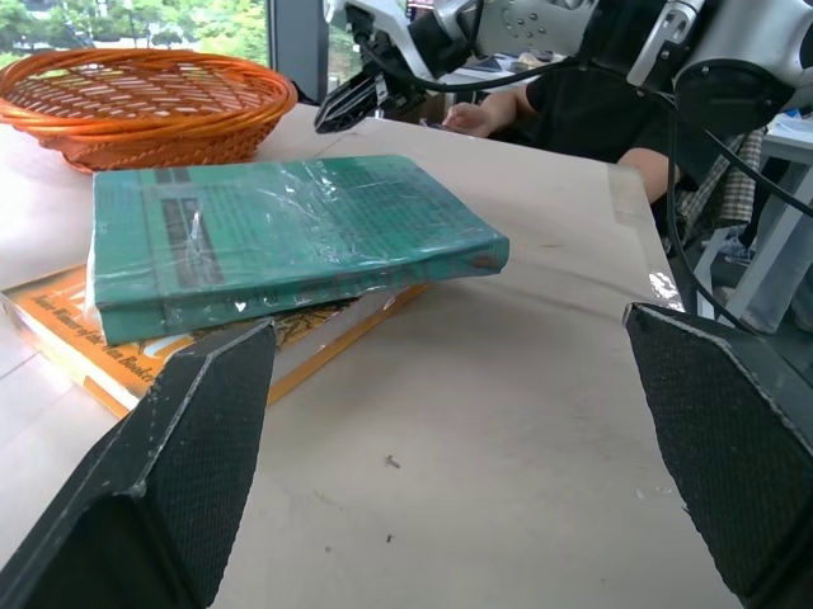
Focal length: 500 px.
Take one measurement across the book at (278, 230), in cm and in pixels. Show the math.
Physical size ~ 23.5 cm
Endpoints: (91, 261), (459, 201)
Apparent size = sqrt((459 - 91)**2 + (261 - 201)**2) = 373 px
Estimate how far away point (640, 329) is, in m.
0.10
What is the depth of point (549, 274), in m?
0.40
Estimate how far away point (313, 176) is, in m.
0.38
